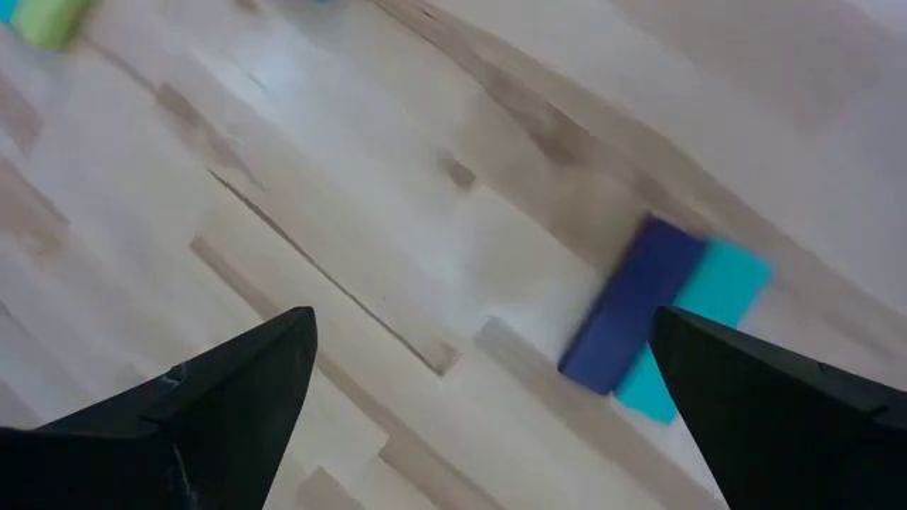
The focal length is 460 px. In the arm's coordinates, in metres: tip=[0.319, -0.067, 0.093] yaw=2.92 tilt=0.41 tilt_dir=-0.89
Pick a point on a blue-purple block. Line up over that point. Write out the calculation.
Blue-purple block: pixel (662, 257)
Where the gripper would land: (550, 271)
Error right in the image ≈ 0.045 m
Error up in the image ≈ 0.009 m
Image right, in the arm's axes = (cos(yaw), sin(yaw)) = (cos(2.92), sin(2.92)) = (-0.976, 0.220)
Image up, in the arm's axes = (-sin(yaw), cos(yaw)) = (-0.220, -0.976)
Move = error right × image right + error up × image up = 0.045 × (-0.976, 0.220) + 0.009 × (-0.220, -0.976) = (-0.046, 0.001) m
Goal = tip + move = (0.319, -0.067) + (-0.046, 0.001) = (0.273, -0.066) m
Length of the move = √((-0.046)² + 0.001²) = 0.046 m
Lined up before the move (within 0.02 m)? 0.046 ≥ 0.02, so no
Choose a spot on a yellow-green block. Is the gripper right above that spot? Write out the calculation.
Yellow-green block: pixel (46, 30)
Where the gripper would land: (550, 271)
Error right in the image ≈ -0.277 m
Error up in the image ≈ 0.127 m
Image right, in the arm's axes = (cos(yaw), sin(yaw)) = (cos(2.92), sin(2.92)) = (-0.976, 0.220)
Image up, in the arm's axes = (-sin(yaw), cos(yaw)) = (-0.220, -0.976)
Move = error right × image right + error up × image up = -0.277 × (-0.976, 0.220) + 0.127 × (-0.220, -0.976) = (0.242, -0.185) m
Goal = tip + move = (0.319, -0.067) + (0.242, -0.185) = (0.561, -0.252) m
Length of the move = √(0.242² + (-0.185)²) = 0.305 m
Lined up (within 0.02 m)? 0.305 ≥ 0.02, so no
